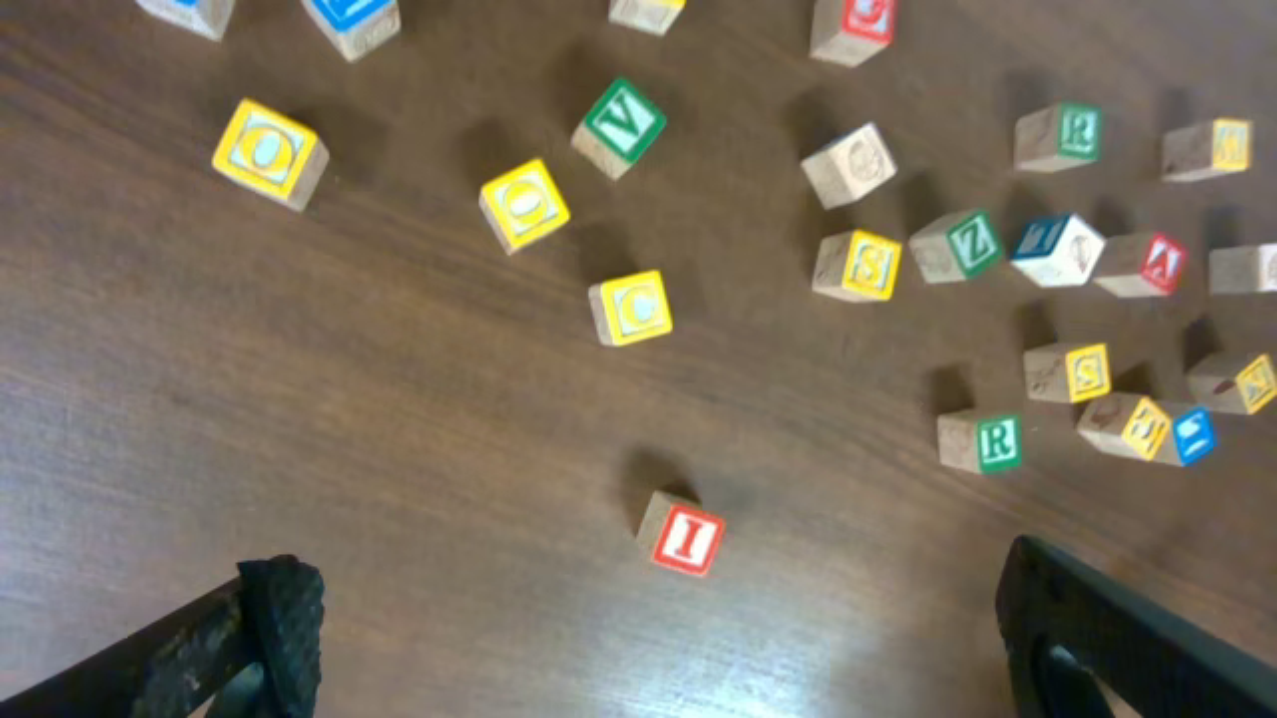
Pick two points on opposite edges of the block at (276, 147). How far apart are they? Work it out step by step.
Real size ~ 3.2 cm
Opposite edges: (255, 189), (290, 120)
Apparent size = sqrt((290 - 255)**2 + (189 - 120)**2) = 77 px
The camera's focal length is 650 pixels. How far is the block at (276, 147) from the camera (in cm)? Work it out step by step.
Depth = focal length * real size / apparent size = 650 * 3.2 / 77 = 27.0 cm
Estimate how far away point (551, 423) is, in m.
0.328
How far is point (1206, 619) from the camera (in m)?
0.465
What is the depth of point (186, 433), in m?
0.284
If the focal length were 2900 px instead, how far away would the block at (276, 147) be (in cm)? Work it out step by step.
Depth = focal length * real size / apparent size = 2900 * 3.2 / 77 = 120.5 cm
